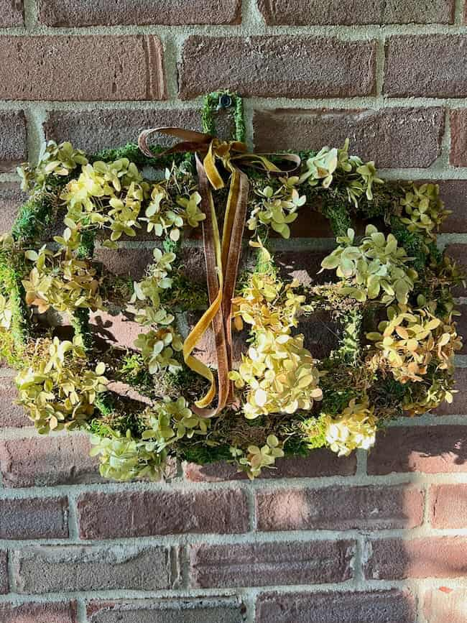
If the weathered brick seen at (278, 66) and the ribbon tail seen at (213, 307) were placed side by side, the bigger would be the ribbon tail.
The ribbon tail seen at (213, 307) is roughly 1.6 centimeters across.
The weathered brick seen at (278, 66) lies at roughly 82.3 centimeters from the camera.
